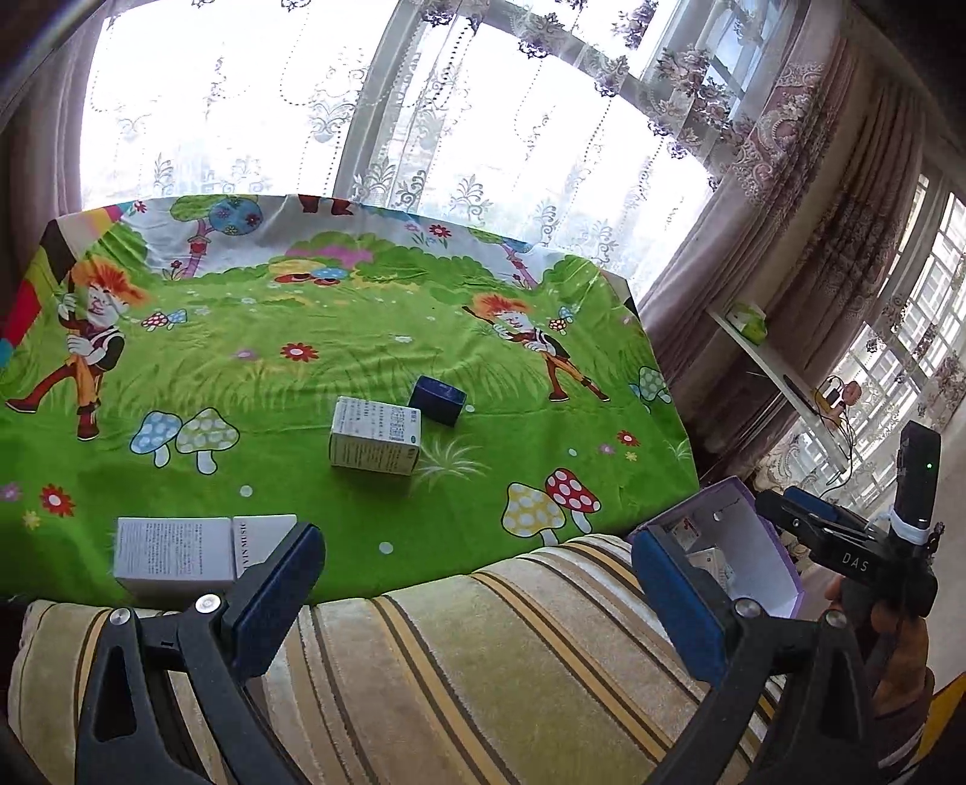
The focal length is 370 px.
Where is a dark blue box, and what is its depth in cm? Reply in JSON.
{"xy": [441, 401], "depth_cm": 34.6}
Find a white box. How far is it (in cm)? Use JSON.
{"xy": [374, 437], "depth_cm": 26.8}
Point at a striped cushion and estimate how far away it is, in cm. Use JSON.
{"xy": [535, 666], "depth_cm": 14.8}
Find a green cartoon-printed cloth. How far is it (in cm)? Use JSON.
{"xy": [182, 345], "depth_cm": 30.0}
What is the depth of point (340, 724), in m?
0.11
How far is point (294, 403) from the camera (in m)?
0.31
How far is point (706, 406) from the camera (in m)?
1.61
